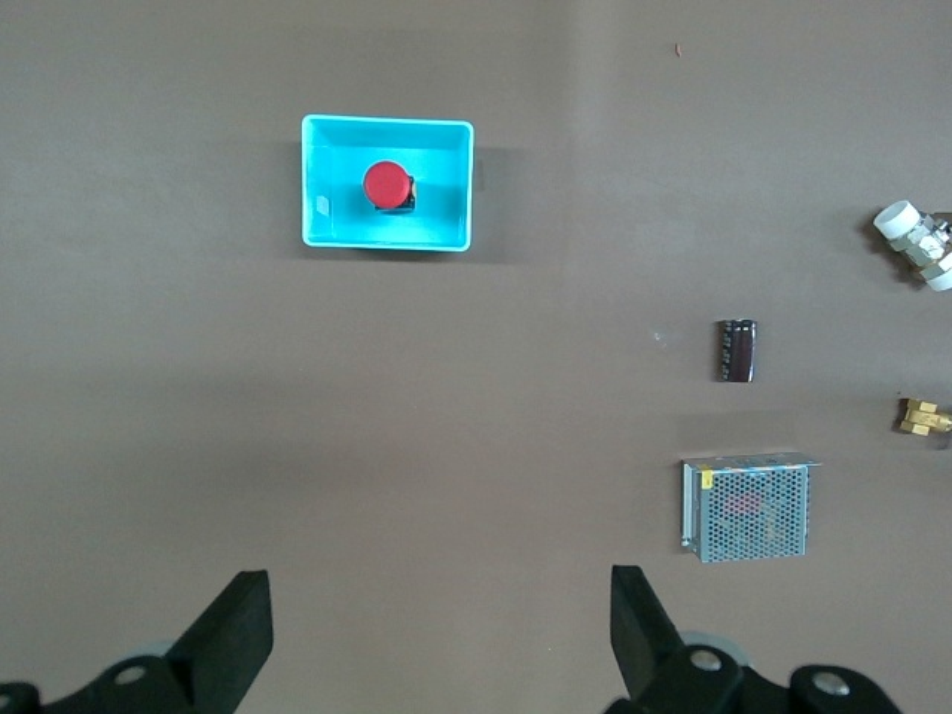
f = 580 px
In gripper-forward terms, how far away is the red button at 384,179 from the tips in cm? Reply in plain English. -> Around 33.3 centimetres to go.
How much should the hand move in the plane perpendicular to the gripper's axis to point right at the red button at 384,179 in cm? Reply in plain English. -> You'd go 7.0 centimetres left and 18.7 centimetres up.
